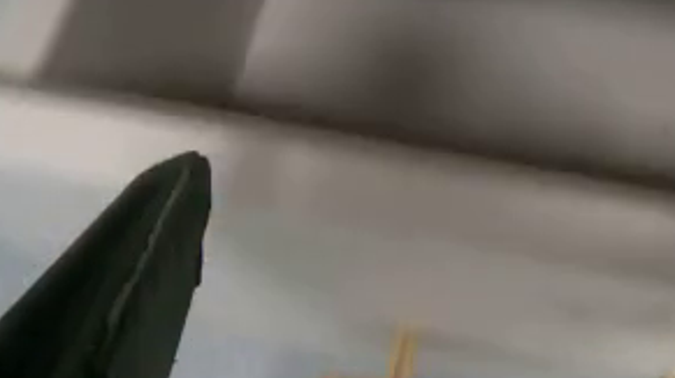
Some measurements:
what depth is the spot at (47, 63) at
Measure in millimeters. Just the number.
257
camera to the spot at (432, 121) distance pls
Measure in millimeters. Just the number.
370
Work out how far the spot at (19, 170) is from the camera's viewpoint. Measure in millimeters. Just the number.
217
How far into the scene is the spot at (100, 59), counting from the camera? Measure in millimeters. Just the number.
282
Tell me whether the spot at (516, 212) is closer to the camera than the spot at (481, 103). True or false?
true
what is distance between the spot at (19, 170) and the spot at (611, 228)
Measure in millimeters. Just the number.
155
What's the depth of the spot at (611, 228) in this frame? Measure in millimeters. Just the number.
183
